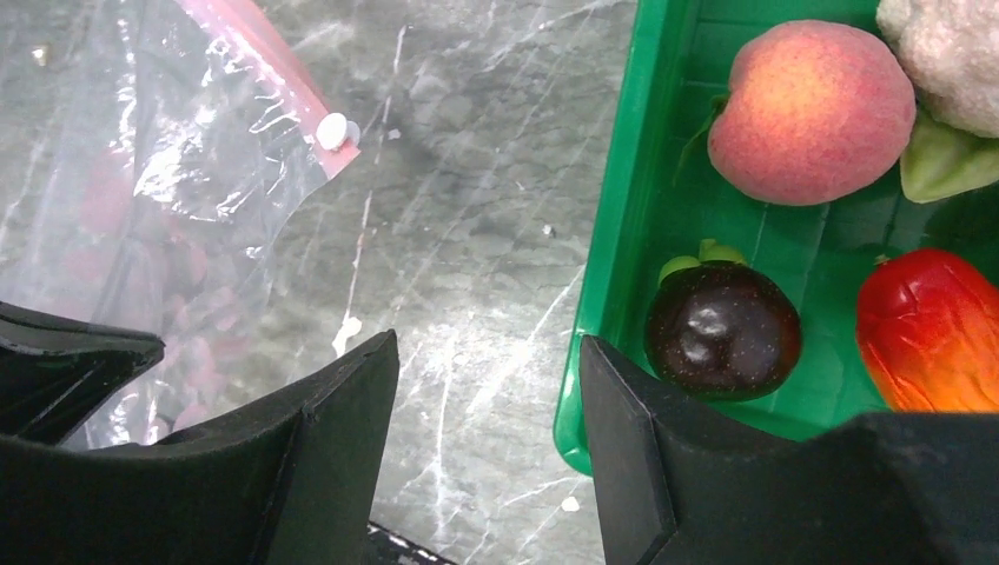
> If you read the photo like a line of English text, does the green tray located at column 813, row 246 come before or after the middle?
after
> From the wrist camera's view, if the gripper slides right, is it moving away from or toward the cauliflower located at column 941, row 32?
toward
